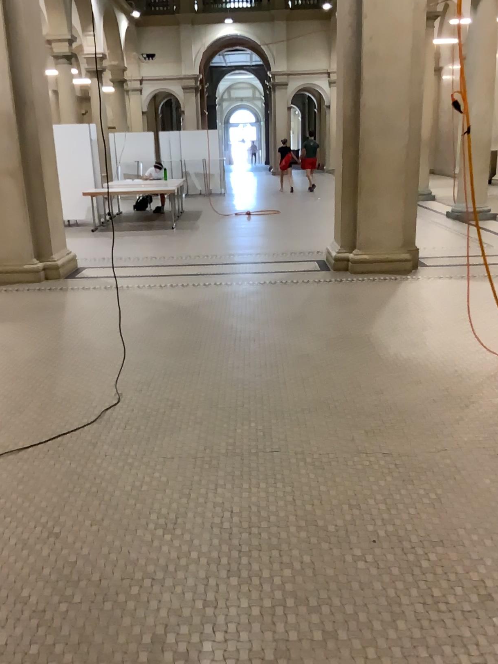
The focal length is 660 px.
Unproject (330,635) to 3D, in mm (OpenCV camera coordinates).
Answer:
(257, 961, 2065)

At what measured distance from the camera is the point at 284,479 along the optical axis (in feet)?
9.97

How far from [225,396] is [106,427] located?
0.77 metres

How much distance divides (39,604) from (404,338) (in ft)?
11.1

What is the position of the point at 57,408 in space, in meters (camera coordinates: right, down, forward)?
(-1.15, 0.46, 3.91)

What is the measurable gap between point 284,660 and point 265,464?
4.15ft

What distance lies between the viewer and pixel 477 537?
2.54 m

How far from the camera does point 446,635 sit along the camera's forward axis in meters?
2.05

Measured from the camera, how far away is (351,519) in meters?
2.70

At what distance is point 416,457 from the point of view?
126 inches

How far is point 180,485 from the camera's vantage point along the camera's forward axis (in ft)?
9.86

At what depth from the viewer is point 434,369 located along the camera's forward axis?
14.2 ft

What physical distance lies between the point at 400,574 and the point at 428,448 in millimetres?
1039

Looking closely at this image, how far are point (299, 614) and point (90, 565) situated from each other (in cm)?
81

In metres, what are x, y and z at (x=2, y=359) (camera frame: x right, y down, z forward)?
(-1.81, 0.20, 4.80)

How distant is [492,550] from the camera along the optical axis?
246 cm

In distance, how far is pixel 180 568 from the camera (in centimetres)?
241

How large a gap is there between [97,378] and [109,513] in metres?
1.70
